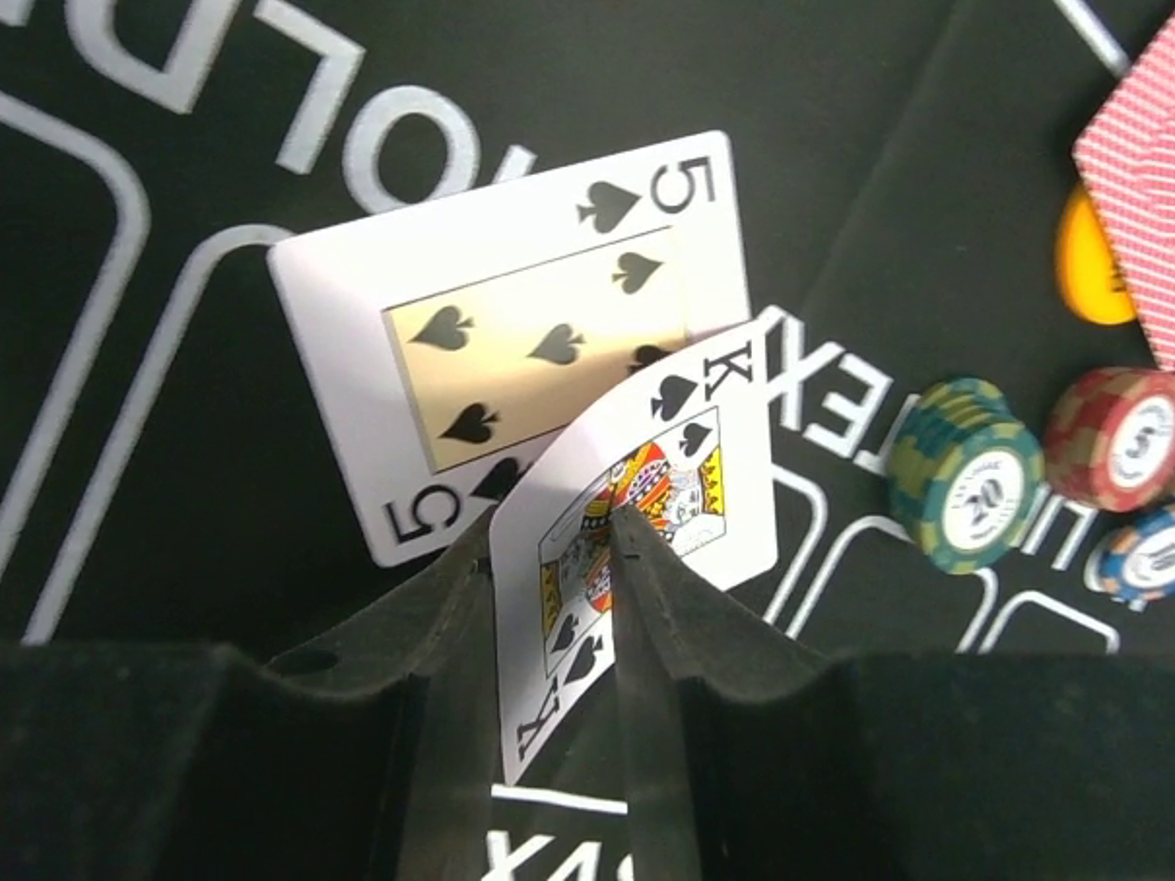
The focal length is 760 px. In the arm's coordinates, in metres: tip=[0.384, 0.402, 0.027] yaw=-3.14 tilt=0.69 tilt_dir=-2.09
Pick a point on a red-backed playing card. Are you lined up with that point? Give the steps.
Red-backed playing card: at (1133, 152)
Spot straight below the gripper: (558, 524)
Error right in the image ≈ 0.156 m
Error up in the image ≈ 0.075 m
Image right, in the arm's axes = (cos(yaw), sin(yaw)) = (cos(-3.14), sin(-3.14)) = (-1.000, -0.002)
Image up, in the arm's axes = (-sin(yaw), cos(yaw)) = (0.002, -1.000)
Move = error right × image right + error up × image up = 0.156 × (-1.000, -0.002) + 0.075 × (0.002, -1.000) = (-0.156, -0.075) m
Target = tip + move = (0.384, 0.402) + (-0.156, -0.075) = (0.228, 0.327) m
Distance to move = √((-0.156)² + (-0.075)²) = 0.173 m
Lined up (within 0.02 m)? 0.173 ≥ 0.02, so no
